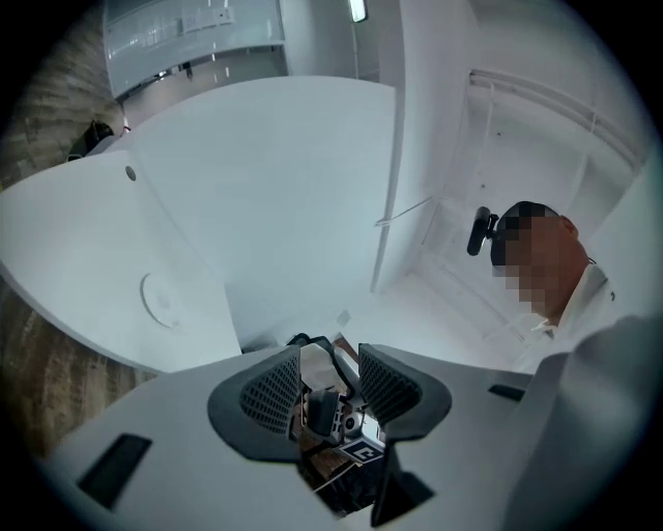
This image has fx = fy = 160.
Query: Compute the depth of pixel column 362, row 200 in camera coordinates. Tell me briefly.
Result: Estimated at 113.9 cm.
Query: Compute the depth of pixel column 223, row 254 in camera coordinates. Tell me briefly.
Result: Estimated at 77.0 cm.
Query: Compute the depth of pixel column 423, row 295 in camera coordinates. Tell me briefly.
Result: Estimated at 240.5 cm.
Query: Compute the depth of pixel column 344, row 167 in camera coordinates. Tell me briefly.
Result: Estimated at 88.1 cm.
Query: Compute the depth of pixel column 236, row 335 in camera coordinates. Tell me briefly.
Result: Estimated at 120.1 cm.
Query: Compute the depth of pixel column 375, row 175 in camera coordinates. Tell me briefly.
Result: Estimated at 105.6 cm.
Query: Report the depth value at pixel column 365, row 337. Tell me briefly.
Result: Around 212.4 cm.
